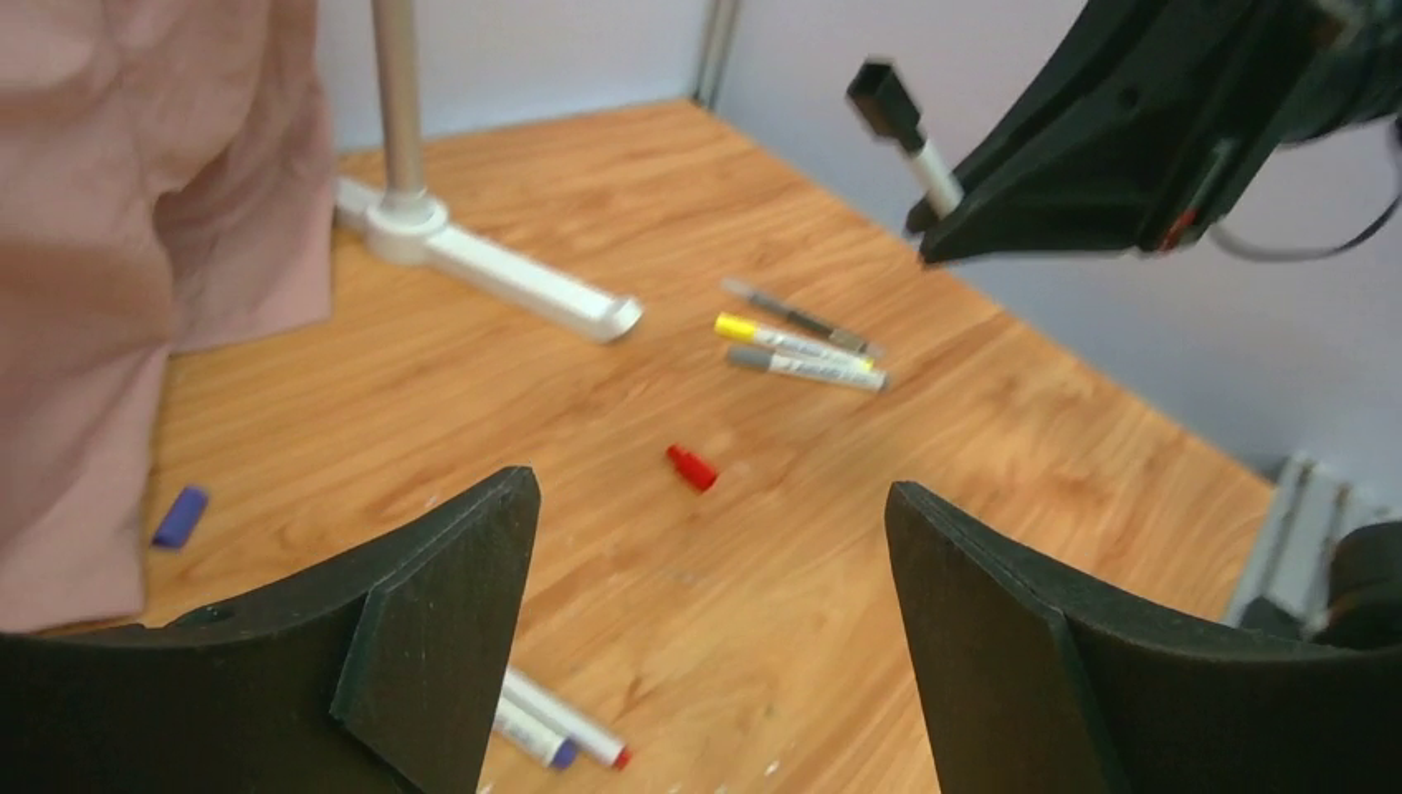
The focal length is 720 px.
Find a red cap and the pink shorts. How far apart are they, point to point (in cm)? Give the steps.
Red cap: at (693, 470), depth ≈ 42.6 cm
Pink shorts: at (167, 164), depth ≈ 34.4 cm
Offset in the image plane ≈ 29.8 cm
Depth offset = 42.6 − 34.4 = 8.2 cm
Straight-line distance = √(offset in the image plane² + depth offset²) = √(29.8² + 8.2²) = 30.9 cm
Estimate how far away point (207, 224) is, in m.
0.467
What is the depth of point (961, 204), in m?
0.254
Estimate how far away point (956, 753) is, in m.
0.106
